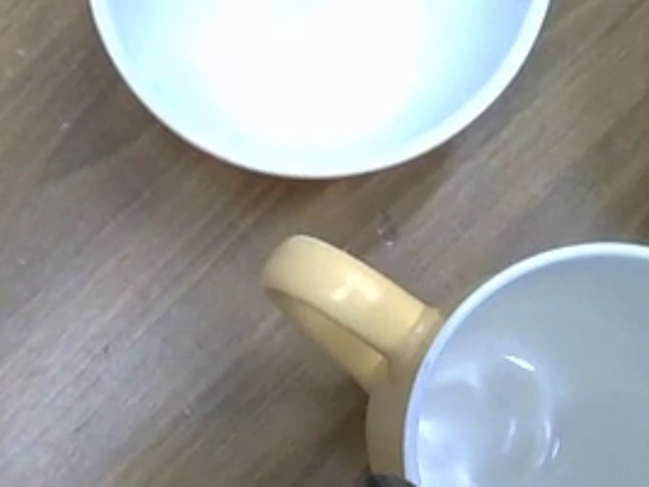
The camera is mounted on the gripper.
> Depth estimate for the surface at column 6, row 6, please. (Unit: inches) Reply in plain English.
The depth of the surface at column 6, row 6 is 11.8 inches.
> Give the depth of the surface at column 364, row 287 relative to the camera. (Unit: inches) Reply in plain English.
The distance from the camera to the surface at column 364, row 287 is 8.0 inches.
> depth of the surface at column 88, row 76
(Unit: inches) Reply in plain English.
The image puts the surface at column 88, row 76 at a depth of 11.8 inches.
